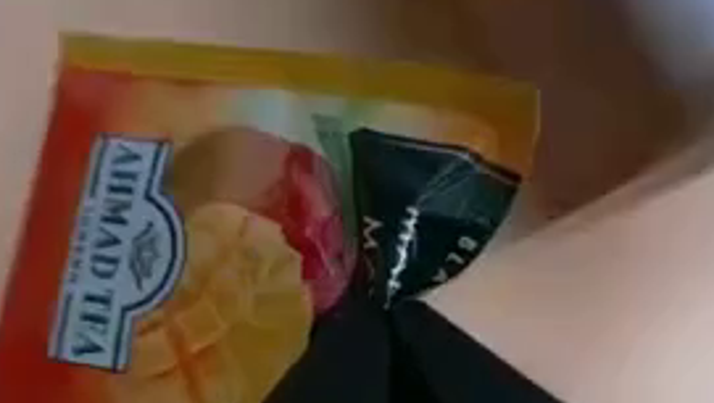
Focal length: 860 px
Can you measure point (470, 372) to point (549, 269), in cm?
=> 16.4 cm
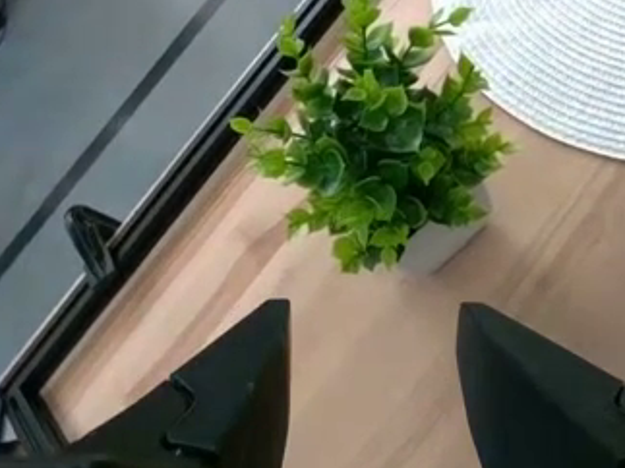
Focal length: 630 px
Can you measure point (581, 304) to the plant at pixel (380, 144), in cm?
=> 15.2 cm
